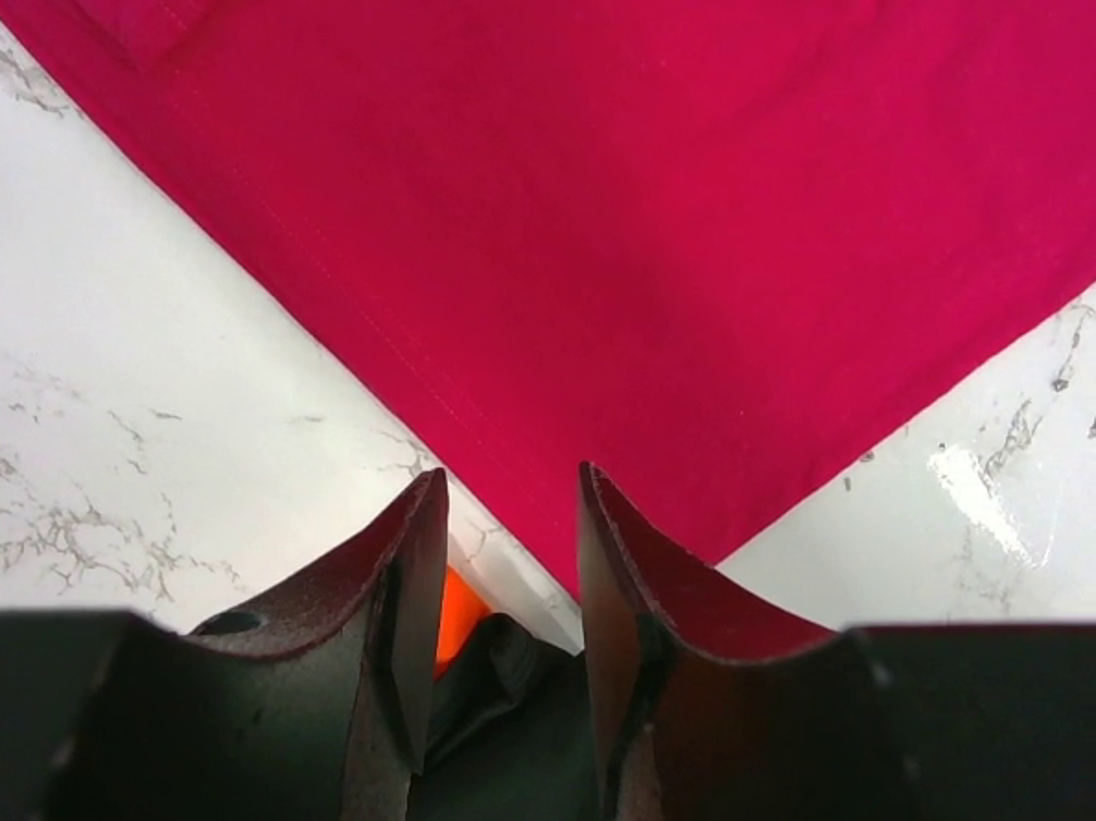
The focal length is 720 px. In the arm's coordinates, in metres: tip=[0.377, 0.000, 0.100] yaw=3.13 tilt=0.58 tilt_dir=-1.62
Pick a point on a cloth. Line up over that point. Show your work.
Cloth: pixel (676, 218)
Spot straight below the gripper: (505, 372)
Gap right in the image ≈ 0.052 m
Gap up in the image ≈ 0.049 m
Image right, in the arm's axes = (cos(yaw), sin(yaw)) = (cos(3.13), sin(3.13)) = (-1.000, 0.012)
Image up, in the arm's axes = (-sin(yaw), cos(yaw)) = (-0.012, -1.000)
Move = gap right × image right + gap up × image up = 0.052 × (-1.000, 0.012) + 0.049 × (-0.012, -1.000) = (-0.053, -0.048) m
Goal = tip + move = (0.377, 0.000) + (-0.053, -0.048) = (0.324, -0.048) m
Length of the move = √((-0.053)² + (-0.048)²) = 0.072 m
Lined up before the move (within 0.02 m)? 0.072 ≥ 0.02, so no
